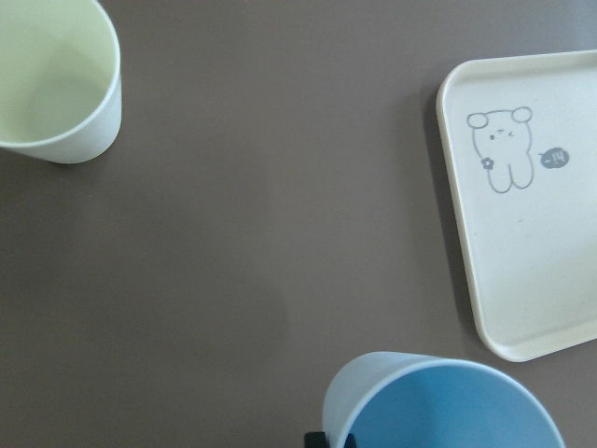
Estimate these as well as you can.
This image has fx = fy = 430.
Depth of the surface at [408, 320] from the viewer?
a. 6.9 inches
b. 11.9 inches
b
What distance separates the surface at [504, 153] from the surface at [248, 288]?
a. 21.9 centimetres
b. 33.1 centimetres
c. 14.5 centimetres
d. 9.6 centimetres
a
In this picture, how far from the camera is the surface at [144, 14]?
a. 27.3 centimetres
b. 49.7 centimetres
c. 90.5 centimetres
a
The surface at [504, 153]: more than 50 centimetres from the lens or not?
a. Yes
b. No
b
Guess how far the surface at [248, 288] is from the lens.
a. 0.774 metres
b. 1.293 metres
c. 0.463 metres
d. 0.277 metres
d
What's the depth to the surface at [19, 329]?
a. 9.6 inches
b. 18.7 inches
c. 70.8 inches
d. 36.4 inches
a
